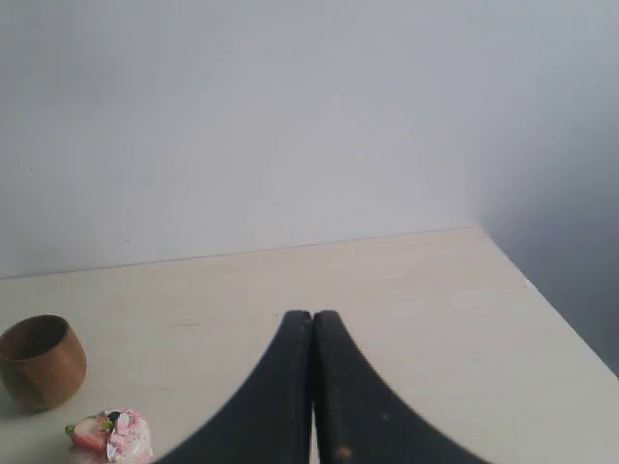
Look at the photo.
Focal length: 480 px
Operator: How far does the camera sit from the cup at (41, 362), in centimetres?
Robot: 44.5
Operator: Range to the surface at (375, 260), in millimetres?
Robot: 685
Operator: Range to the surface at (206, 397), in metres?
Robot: 0.496
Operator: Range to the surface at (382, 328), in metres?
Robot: 0.575
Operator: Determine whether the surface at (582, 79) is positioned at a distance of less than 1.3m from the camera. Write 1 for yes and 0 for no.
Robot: 1
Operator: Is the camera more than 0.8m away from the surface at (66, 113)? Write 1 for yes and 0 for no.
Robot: 0
